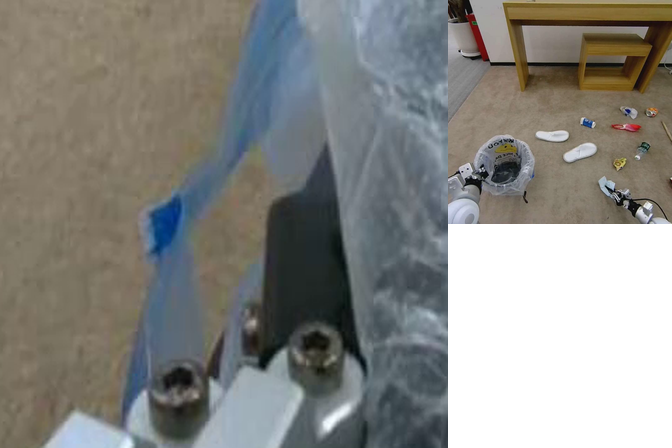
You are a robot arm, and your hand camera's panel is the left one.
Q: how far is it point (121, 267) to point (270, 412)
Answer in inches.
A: 13.1
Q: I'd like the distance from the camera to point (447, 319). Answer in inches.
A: 3.6
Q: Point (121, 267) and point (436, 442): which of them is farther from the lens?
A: point (121, 267)
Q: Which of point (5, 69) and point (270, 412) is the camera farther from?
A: point (5, 69)
